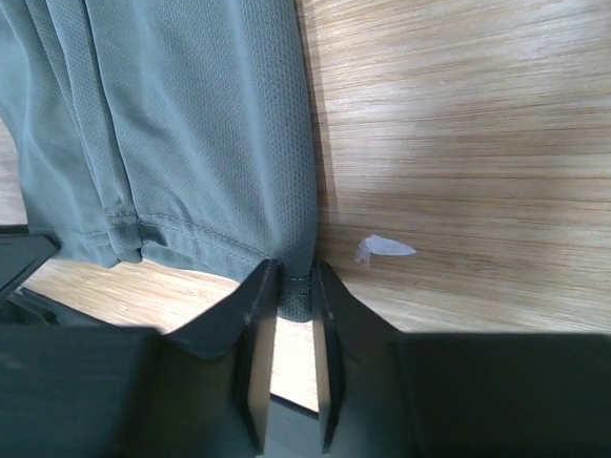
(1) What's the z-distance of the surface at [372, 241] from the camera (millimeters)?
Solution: around 133 millimeters
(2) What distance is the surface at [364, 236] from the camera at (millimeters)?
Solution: around 134 millimeters
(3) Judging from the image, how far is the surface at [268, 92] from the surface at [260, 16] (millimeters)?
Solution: around 20 millimeters
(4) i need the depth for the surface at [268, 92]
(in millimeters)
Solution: around 119 millimeters
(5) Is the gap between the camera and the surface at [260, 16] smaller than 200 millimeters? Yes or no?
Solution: yes
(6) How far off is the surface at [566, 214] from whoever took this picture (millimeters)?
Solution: around 97 millimeters
